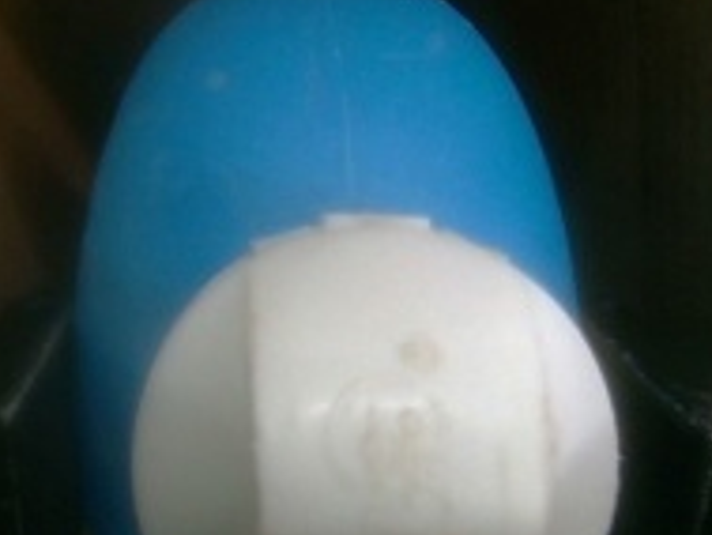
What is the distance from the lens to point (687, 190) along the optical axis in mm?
108

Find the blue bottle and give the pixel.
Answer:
(322, 201)

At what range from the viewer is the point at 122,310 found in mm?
80

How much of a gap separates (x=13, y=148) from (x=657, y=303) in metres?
0.092

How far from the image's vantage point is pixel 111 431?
82 millimetres

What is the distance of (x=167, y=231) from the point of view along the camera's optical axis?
0.079 meters

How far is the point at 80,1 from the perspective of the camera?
0.467 ft

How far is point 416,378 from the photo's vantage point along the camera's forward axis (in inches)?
2.30

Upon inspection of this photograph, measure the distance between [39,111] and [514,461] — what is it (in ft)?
0.327

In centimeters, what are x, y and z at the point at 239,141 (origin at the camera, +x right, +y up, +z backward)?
(-1.2, 1.2, -8.0)

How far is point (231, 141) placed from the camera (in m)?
0.080

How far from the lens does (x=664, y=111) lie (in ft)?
0.370

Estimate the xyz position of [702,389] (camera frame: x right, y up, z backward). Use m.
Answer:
(0.031, -0.011, -0.079)
